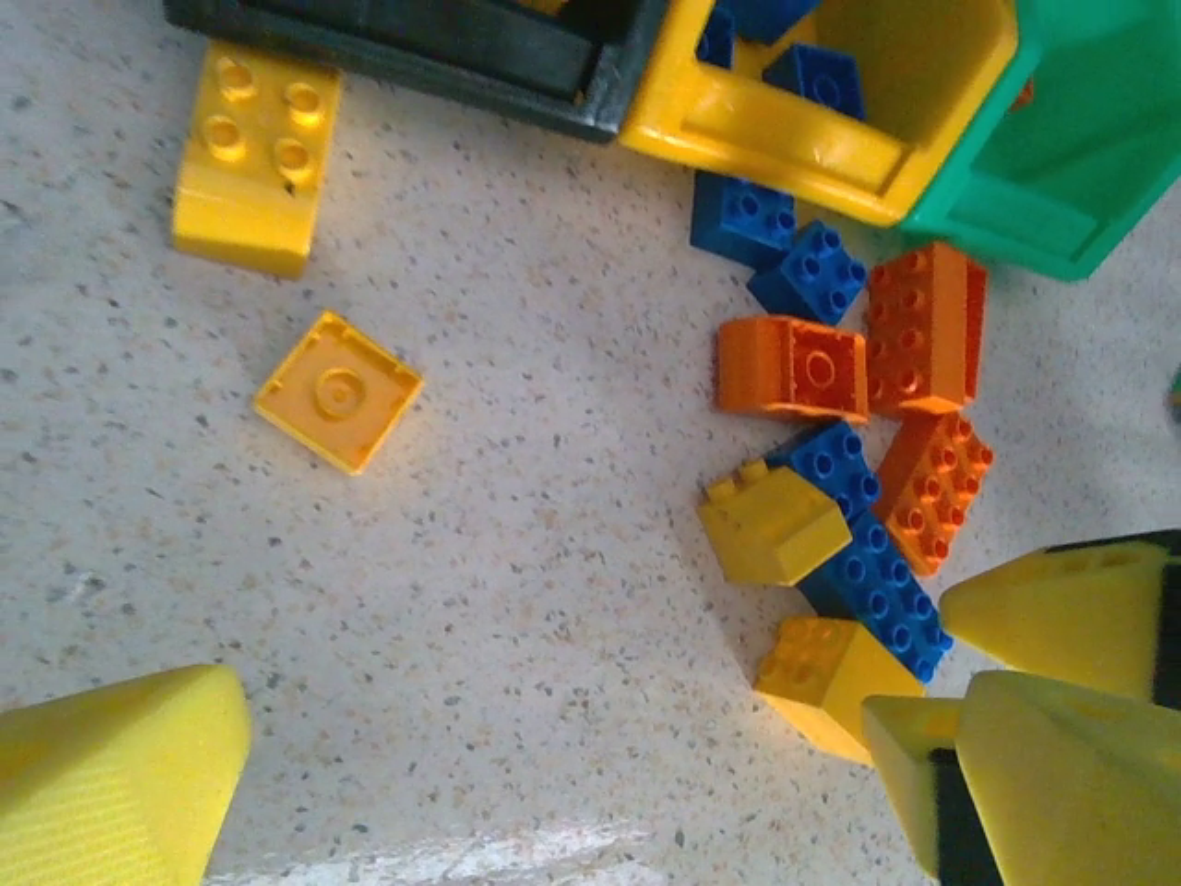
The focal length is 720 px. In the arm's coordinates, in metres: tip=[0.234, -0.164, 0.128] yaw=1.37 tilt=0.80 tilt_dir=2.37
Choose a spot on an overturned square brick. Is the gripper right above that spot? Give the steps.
Overturned square brick: pixel (338, 388)
Going straight down, the gripper lands at: (392, 632)
Offset right in the picture ≈ -0.020 m
Offset up in the picture ≈ 0.063 m
Picture right, in the arm's axes = (cos(yaw), sin(yaw)) = (cos(1.37), sin(1.37)) = (0.199, 0.980)
Picture up, in the arm's axes = (-sin(yaw), cos(yaw)) = (-0.980, 0.199)
Move = offset right × picture right + offset up × picture up = -0.020 × (0.199, 0.980) + 0.063 × (-0.980, 0.199) = (-0.066, -0.007) m
Goal = tip + move = (0.234, -0.164) + (-0.066, -0.007) = (0.168, -0.171) m
Length of the move = √((-0.066)² + (-0.007)²) = 0.066 m
Lined up (within 0.02 m)? 0.066 ≥ 0.02, so no
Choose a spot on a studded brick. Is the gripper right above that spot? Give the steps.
Studded brick: pixel (255, 157)
Going straight down, the gripper lands at: (392, 632)
Offset right in the picture ≈ -0.046 m
Offset up in the picture ≈ 0.118 m
Picture right, in the arm's axes = (cos(yaw), sin(yaw)) = (cos(1.37), sin(1.37)) = (0.199, 0.980)
Picture up, in the arm's axes = (-sin(yaw), cos(yaw)) = (-0.980, 0.199)
Move = offset right × picture right + offset up × picture up = -0.046 × (0.199, 0.980) + 0.118 × (-0.980, 0.199) = (-0.125, -0.022) m
Goal = tip + move = (0.234, -0.164) + (-0.125, -0.022) = (0.109, -0.186) m
Length of the move = √((-0.125)² + (-0.022)²) = 0.127 m
Lined up (within 0.02 m)? 0.127 ≥ 0.02, so no
